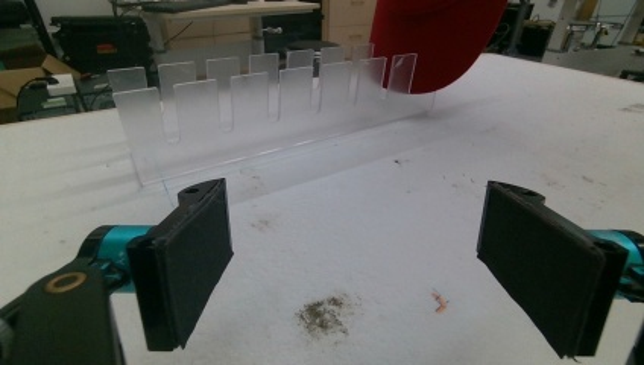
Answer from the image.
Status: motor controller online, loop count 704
Operator: How much distance lies between the point at (436, 41) and point (85, 85), point to point? Use a full sentence.
Robot: The real-world distance between the point at (436, 41) and point (85, 85) is approximately 162.8 centimeters.
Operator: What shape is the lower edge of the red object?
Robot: Rounded
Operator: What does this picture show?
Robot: Two black gripper pads are held apart over a smudged white table, with a clear slotted plastic piece and a red object behind them and a cluttered room in the background.
Operator: If you measured straight from point (404, 108) to the point at (265, 98) with a ruler, what would you get? Tell me briefly.
Robot: Straight-line distance, point (404, 108) to the point at (265, 98): 16.0 centimeters.
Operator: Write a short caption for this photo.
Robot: An open gripper faces a clear slotted rack on a white tabletop.
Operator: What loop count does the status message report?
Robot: 704
